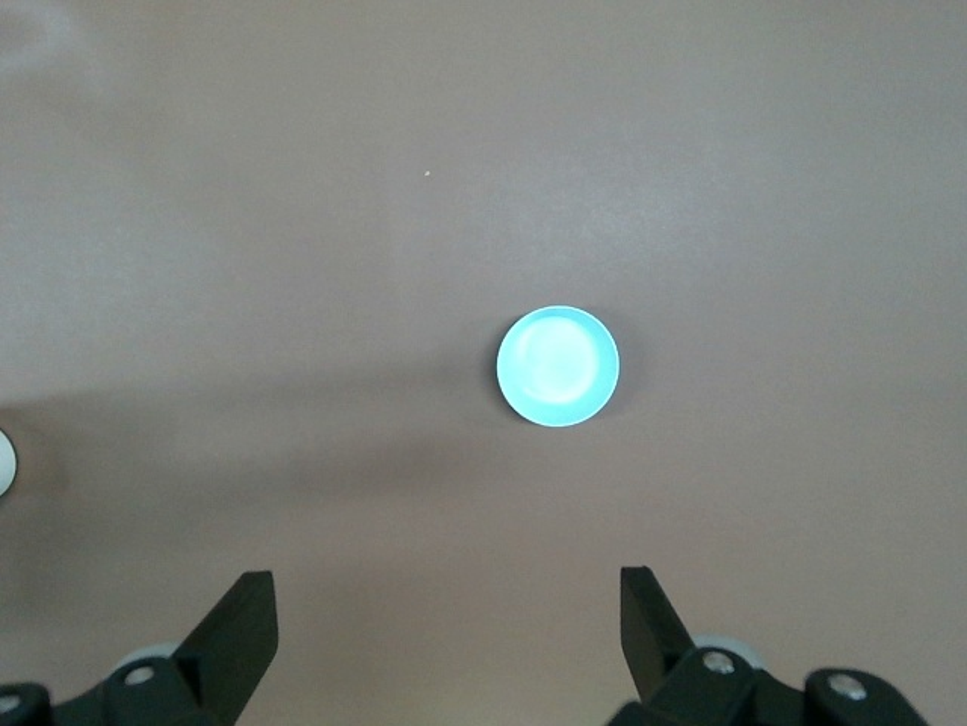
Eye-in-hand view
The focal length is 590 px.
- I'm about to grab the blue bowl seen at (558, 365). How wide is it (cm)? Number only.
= 12.3
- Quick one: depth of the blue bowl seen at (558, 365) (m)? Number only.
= 0.605
